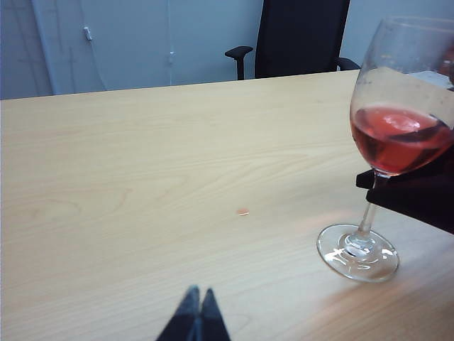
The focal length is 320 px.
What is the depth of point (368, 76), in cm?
22.1
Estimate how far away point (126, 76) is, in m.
1.801
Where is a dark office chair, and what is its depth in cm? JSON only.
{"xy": [301, 35], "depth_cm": 175.3}
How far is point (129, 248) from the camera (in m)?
0.300
